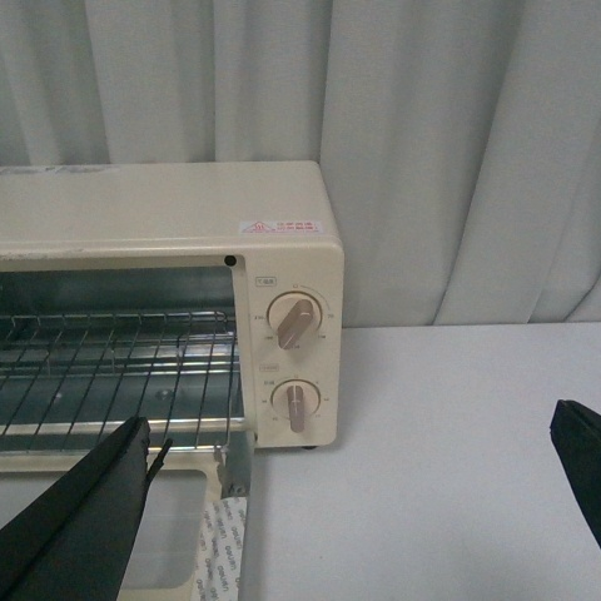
- tool tip to the oven, distance please
Report lengths in centimeters.
- 24.8 cm
